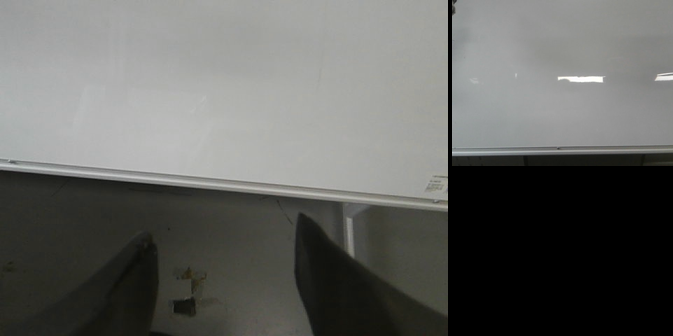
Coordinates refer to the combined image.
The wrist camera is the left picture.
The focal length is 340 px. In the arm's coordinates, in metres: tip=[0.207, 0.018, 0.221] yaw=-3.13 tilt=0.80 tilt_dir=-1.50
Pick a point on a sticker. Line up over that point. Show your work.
Sticker: pixel (435, 186)
Going straight down, the gripper lands at: (248, 311)
Error right in the image ~ 0.220 m
Error up in the image ~ 0.109 m
Image right, in the arm's axes = (cos(yaw), sin(yaw)) = (cos(-3.13), sin(-3.13)) = (-1.000, -0.012)
Image up, in the arm's axes = (-sin(yaw), cos(yaw)) = (0.012, -1.000)
Move = error right * image right + error up * image up = 0.220 * (-1.000, -0.012) + 0.109 * (0.012, -1.000) = (-0.219, -0.112) m
Target = tip + move = (0.207, 0.018) + (-0.219, -0.112) = (-0.012, -0.094) m
Distance to move = sqrt((-0.219)**2 + (-0.112)**2) = 0.246 m
Lined up already (within 0.02 m)? 0.246 >= 0.02, so no
